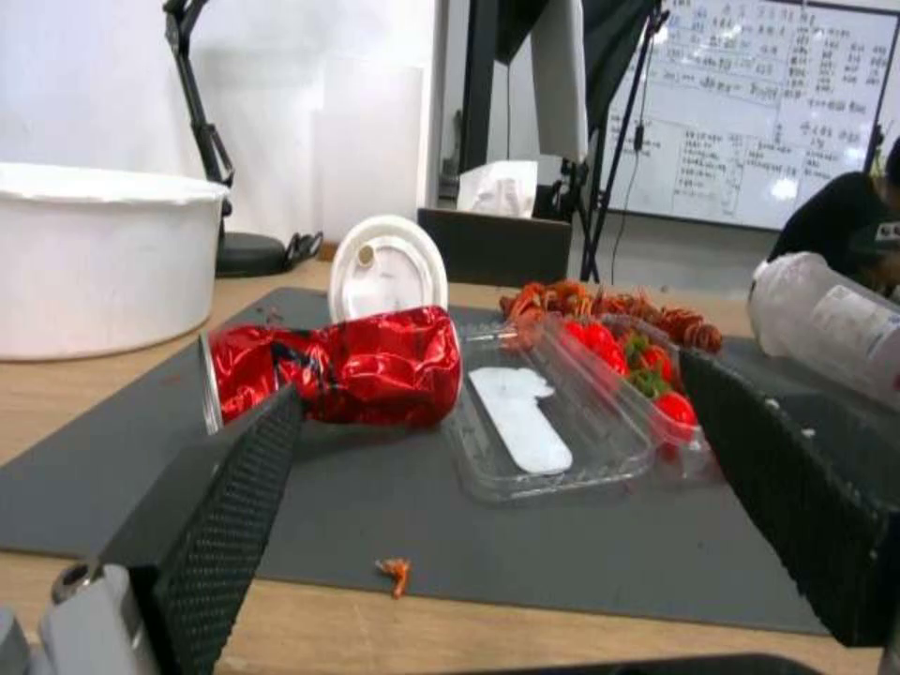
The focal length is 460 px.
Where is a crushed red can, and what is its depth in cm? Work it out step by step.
Pixel: (382, 368)
Edges: (205, 380), (461, 364)
Size in pixels = √((461 − 205)² + (380 − 364)²) = 256 px
True size ≈ 12.8 cm
Distance = focal length × true size ÷ size in pixels = 460 × 12.8 ÷ 256 = 23.0 cm
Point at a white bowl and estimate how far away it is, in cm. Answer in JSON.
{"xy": [108, 268], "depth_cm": 31.1}
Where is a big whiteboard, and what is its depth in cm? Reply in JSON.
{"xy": [767, 90], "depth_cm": 233.1}
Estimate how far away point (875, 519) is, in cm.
6.7
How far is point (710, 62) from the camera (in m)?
2.310
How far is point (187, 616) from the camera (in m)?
0.067
